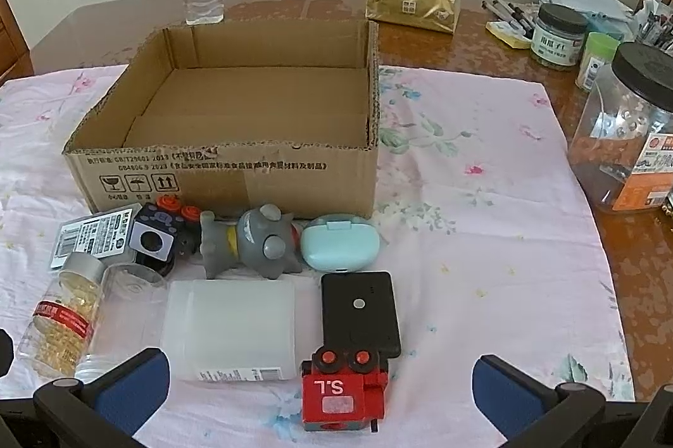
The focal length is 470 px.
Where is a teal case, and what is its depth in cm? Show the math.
Position in the image: (340, 245)
Opposite edges: (299, 245), (381, 241)
Size in pixels = √((381 − 299)² + (245 − 241)²) = 82 px
Actual size ≈ 6.1 cm
Depth = focal length × actual size ÷ size in pixels = 470 × 6.1 ÷ 82 = 35.0 cm
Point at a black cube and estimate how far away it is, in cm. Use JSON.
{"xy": [155, 243], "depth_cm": 33.5}
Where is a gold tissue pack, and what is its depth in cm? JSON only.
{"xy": [411, 3], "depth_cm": 59.9}
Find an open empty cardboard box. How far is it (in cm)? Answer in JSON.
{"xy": [237, 180], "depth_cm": 35.2}
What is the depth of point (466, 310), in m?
0.330
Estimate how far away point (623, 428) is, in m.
0.077
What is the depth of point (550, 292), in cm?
33.7
